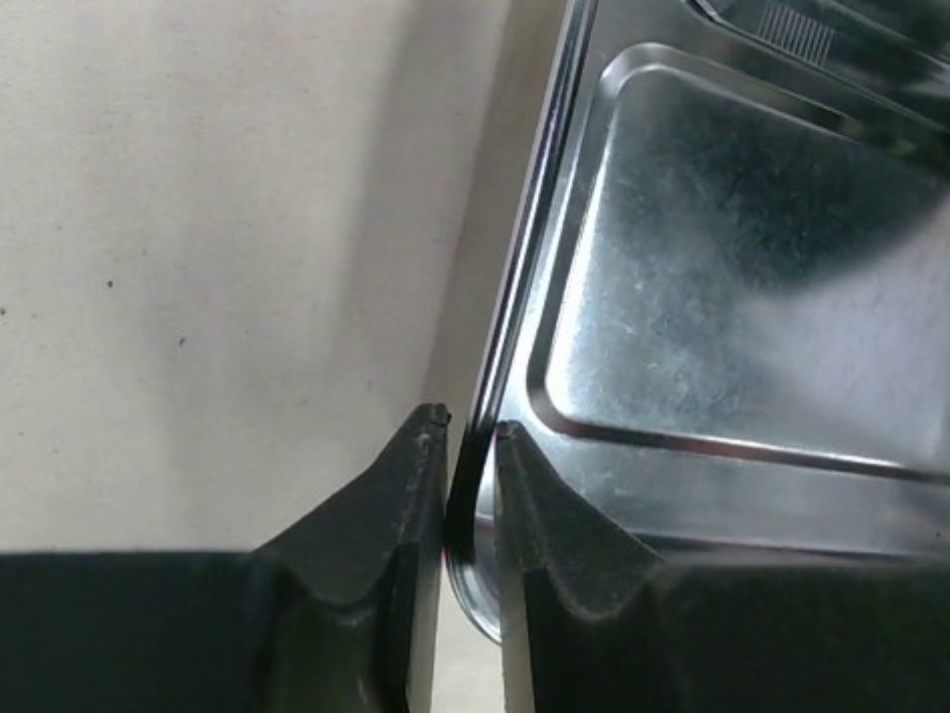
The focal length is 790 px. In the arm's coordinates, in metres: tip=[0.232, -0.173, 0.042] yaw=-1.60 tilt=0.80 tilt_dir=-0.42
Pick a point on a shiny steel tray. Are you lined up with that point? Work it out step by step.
Shiny steel tray: pixel (774, 336)
Going straight down, the gripper lands at: (423, 398)
Gap right in the picture ≈ 0.098 m
Gap up in the picture ≈ 0.011 m
Picture right, in the arm's axes = (cos(yaw), sin(yaw)) = (cos(-1.60), sin(-1.60)) = (-0.029, -1.000)
Picture up, in the arm's axes = (-sin(yaw), cos(yaw)) = (1.000, -0.029)
Move = gap right × picture right + gap up × picture up = 0.098 × (-0.029, -1.000) + 0.011 × (1.000, -0.029) = (0.008, -0.098) m
New position = tip + move = (0.232, -0.173) + (0.008, -0.098) = (0.240, -0.271) m
Distance to move = √(0.008² + (-0.098)²) = 0.098 m
Lined up (within 0.02 m)? 0.098 ≥ 0.02, so no
